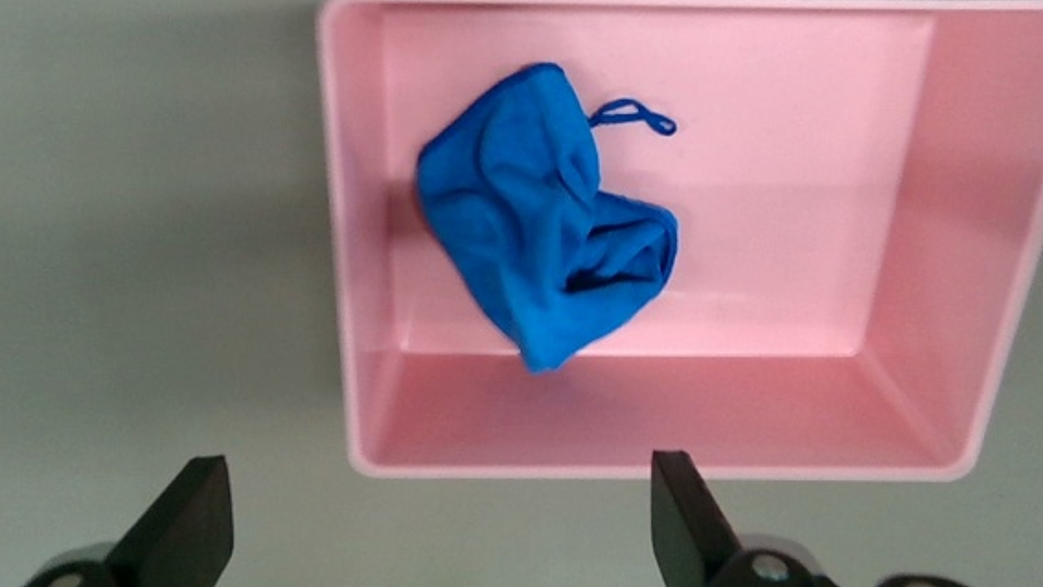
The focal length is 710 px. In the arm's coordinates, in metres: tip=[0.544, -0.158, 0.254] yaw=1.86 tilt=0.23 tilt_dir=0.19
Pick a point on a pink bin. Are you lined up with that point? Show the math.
Pink bin: pixel (861, 170)
Spot straight below the gripper: (473, 163)
Gap right in the image ~ 0.224 m
Gap up in the image ~ -0.010 m
Image right, in the arm's axes = (cos(yaw), sin(yaw)) = (cos(1.86), sin(1.86)) = (-0.285, 0.958)
Image up, in the arm's axes = (-sin(yaw), cos(yaw)) = (-0.958, -0.285)
Move = gap right * image right + gap up * image up = 0.224 * (-0.285, 0.958) + (-0.010) * (-0.958, -0.285) = (-0.054, 0.217) m
Goal = tip + move = (0.544, -0.158) + (-0.054, 0.217) = (0.490, 0.059) m
Length of the move = sqrt((-0.054)**2 + 0.217**2) = 0.224 m
Lined up (within 0.02 m)? 0.224 >= 0.02, so no
